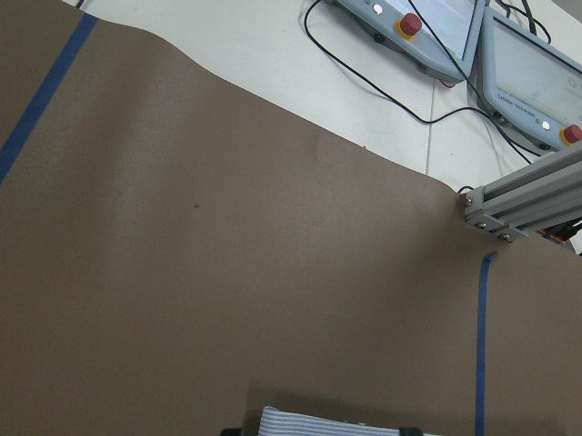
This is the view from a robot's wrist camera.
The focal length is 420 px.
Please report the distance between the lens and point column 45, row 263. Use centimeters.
25.3 centimeters or so.

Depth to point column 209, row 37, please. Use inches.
19.4 inches from the camera.

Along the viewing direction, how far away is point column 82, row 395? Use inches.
Its depth is about 9.4 inches.

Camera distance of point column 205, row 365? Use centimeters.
Point column 205, row 365 sits about 27.4 centimeters away.

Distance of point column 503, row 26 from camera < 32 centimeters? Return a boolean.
False

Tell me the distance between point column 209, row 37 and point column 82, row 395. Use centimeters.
Around 40.4 centimeters.

